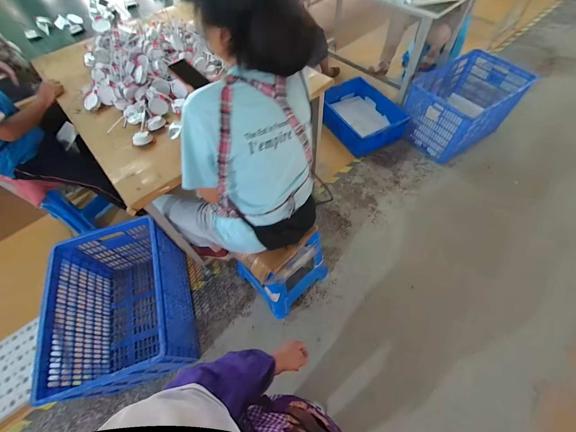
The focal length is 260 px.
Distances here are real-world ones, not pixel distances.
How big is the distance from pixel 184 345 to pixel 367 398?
0.880 m

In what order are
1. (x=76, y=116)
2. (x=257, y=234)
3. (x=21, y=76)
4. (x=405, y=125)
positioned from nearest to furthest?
(x=257, y=234)
(x=76, y=116)
(x=21, y=76)
(x=405, y=125)

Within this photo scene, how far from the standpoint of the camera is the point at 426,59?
79.39 inches

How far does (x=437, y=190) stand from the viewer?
81.83 inches

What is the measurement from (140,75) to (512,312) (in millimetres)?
2184

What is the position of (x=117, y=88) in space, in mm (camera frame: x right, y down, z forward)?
(-694, -519, 1062)

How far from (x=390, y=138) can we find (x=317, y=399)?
1.684 meters

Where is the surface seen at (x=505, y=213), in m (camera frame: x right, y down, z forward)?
(1.560, -0.016, 1.867)

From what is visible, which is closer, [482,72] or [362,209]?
[362,209]

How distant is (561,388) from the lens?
47.21 inches

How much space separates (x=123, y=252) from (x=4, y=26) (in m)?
1.167

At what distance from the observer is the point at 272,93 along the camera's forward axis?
607mm

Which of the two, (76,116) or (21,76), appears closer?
(76,116)

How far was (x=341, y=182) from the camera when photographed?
1756 mm

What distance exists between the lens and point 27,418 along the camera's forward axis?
44.88 inches

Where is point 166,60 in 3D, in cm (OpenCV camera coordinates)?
(-50.1, -64.1, 107.6)

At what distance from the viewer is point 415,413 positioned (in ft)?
3.940

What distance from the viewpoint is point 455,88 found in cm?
210.9

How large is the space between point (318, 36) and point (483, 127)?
1389 millimetres

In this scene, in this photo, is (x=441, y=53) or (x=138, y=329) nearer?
(x=138, y=329)

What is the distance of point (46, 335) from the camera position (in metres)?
0.986

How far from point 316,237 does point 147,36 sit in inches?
44.93

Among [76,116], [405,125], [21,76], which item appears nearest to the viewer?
[76,116]
